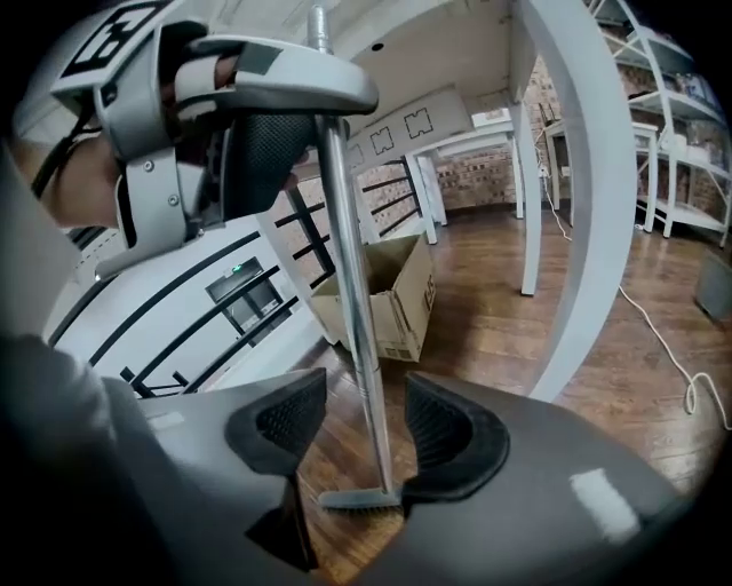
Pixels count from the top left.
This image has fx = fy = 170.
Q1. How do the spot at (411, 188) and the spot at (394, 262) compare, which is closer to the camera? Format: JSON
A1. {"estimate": "spot at (394, 262)"}

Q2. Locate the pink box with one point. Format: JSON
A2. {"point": null}

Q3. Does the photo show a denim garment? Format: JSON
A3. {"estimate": false}

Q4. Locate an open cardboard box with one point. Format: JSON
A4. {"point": [394, 291]}

